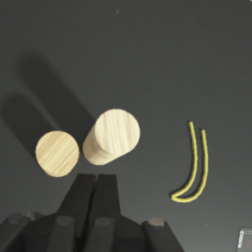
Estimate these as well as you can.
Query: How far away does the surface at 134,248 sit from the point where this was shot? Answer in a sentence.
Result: The surface at 134,248 has a depth from the camera of 7.3 cm.
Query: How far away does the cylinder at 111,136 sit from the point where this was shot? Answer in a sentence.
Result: The cylinder at 111,136 has a depth from the camera of 19.9 cm.
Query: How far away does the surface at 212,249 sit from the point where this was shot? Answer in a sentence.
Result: The surface at 212,249 has a depth from the camera of 28.9 cm.
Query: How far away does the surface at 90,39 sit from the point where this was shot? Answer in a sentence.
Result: The surface at 90,39 has a depth from the camera of 30.9 cm.
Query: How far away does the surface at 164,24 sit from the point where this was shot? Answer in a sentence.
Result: The surface at 164,24 has a depth from the camera of 33.9 cm.
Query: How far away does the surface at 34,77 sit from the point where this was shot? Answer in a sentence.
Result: The surface at 34,77 has a depth from the camera of 28.3 cm.
